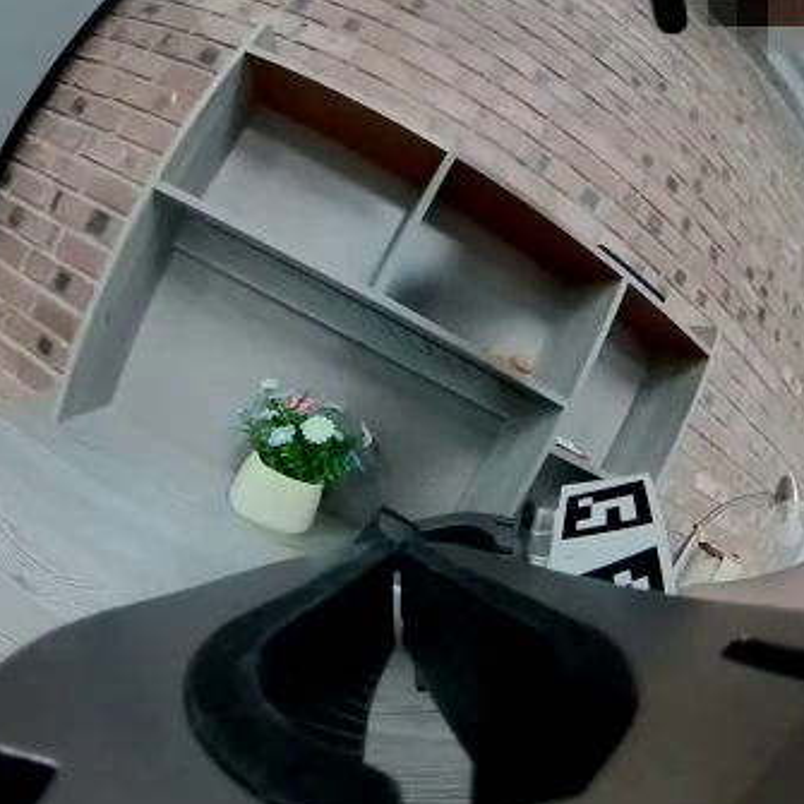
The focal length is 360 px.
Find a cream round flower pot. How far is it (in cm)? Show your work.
Location: (265, 498)
Opposite edges: (236, 478), (313, 518)
Size in pixels = √((313 - 236)² + (518 - 478)²) = 87 px
Physical size ≈ 11.7 cm
Depth = focal length · physical size / size in pixels = 360 · 11.7 / 87 = 48.4 cm
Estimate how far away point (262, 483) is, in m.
0.447
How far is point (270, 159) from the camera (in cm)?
49.9
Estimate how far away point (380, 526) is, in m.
0.225
